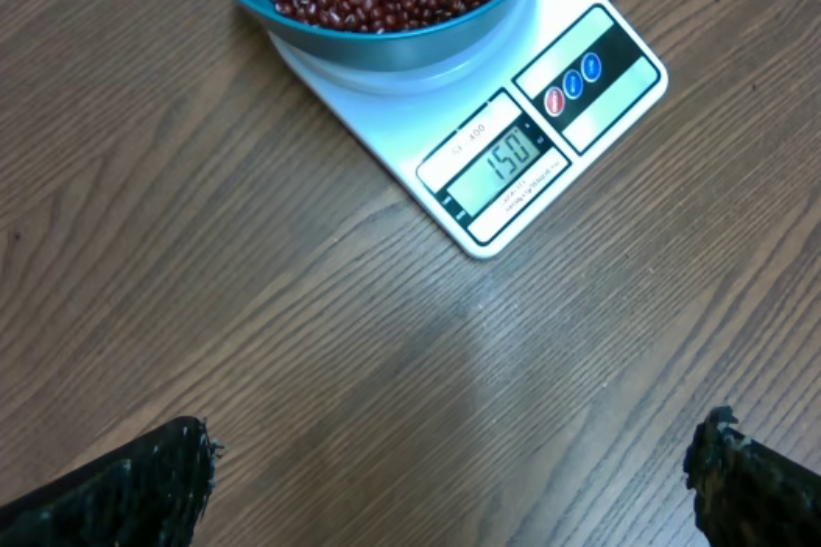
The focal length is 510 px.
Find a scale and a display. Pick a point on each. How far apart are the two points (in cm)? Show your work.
Scale: at (485, 125), depth ≈ 26.7 cm
Display: at (510, 155), depth ≈ 26.9 cm
Offset across the image ≈ 2.0 cm
Depth offset = 26.9 − 26.7 = 0.2 cm
Total distance = √(offset across the image² + depth offset²) = √(2.0² + 0.2²) = 2.0 cm
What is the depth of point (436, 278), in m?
0.279
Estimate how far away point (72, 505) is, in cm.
6.3
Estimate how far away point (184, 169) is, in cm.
28.1
